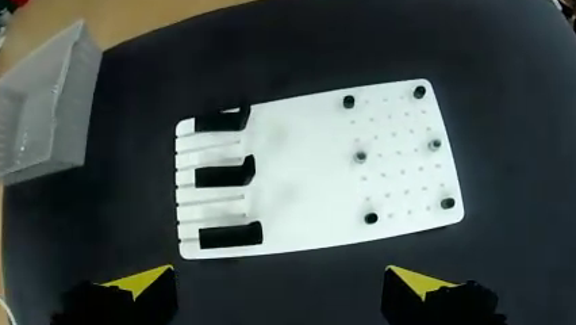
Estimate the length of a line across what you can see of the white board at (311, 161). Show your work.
Real size ≈ 15.8 cm
Edges: (301, 97), (325, 247)
Size in pixels = √((325 − 301)² + (247 − 97)²) = 152 px
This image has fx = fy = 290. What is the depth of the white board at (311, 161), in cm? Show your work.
Distance from the camera = focal length × real size ÷ size in pixels = 290 × 15.8 ÷ 152 = 30.1 cm
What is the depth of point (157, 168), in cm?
31.7
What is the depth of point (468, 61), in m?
0.288
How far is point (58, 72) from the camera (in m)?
0.394
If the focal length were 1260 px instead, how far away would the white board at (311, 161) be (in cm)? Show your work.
Distance from the camera = focal length × real size ÷ size in pixels = 1260 × 15.8 ÷ 152 = 131.0 cm
